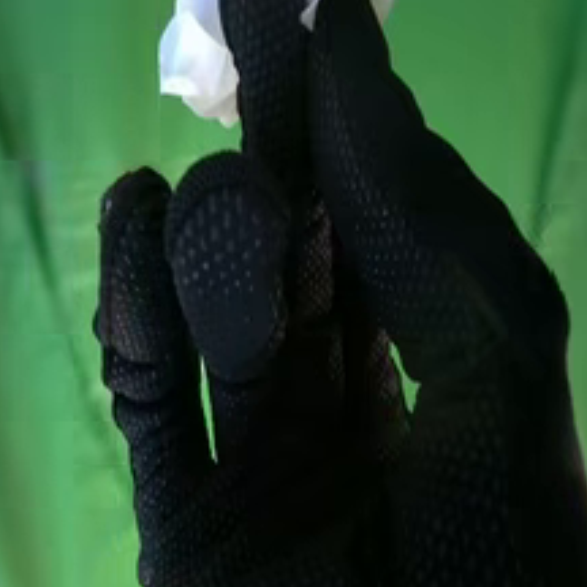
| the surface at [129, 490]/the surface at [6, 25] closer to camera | the surface at [6, 25] |
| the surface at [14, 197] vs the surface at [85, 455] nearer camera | the surface at [14, 197] |
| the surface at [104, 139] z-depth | 62.4cm |
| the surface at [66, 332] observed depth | 66.3cm |
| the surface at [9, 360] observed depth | 65.0cm |
